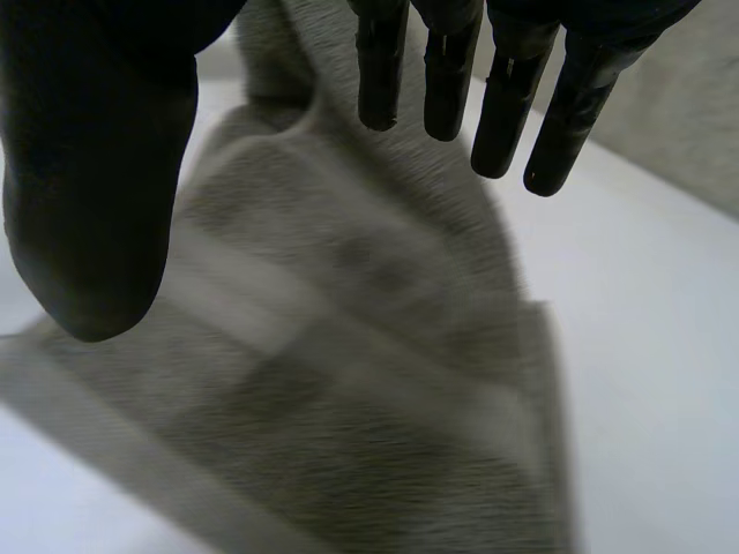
(1) Camera-to-point at (617, 252) range? Measure in cm. A rough figure will do.
Solution: Close to 47 cm.
(2) please estimate depth for the point at (710, 111)
Measure in cm. A rough figure will do.
Solution: Roughly 57 cm.
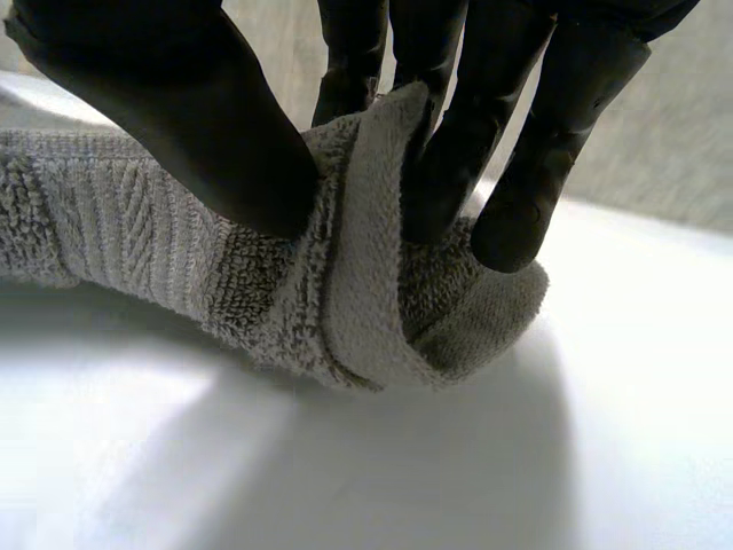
(3) Camera-to-point at (720, 274) range? Measure in cm. A rough figure will do.
Solution: Close to 45 cm.
(4) please estimate depth for the point at (585, 198)
Measure in cm. A rough figure will do.
Solution: Roughly 57 cm.
